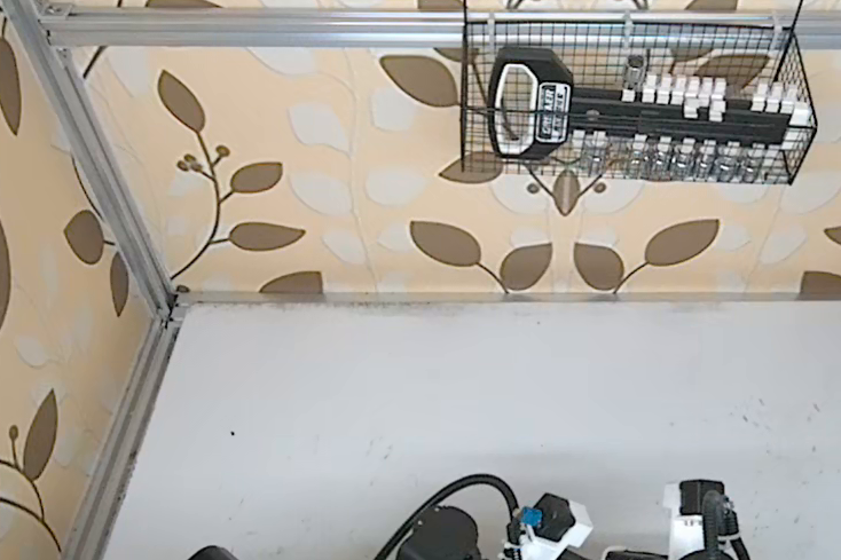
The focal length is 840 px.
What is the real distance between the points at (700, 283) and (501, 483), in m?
0.597
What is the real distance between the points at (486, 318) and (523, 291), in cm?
7.4
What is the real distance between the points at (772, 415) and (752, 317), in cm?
18.5
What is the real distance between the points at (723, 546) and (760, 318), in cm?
59.1
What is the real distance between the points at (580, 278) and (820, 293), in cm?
36.1
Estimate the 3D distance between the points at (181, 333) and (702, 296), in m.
0.756
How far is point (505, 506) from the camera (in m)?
0.751
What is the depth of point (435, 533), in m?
0.707
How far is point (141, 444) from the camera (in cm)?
108.4
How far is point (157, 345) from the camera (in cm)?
124.3
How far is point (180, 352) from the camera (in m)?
1.181
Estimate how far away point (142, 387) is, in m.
1.190
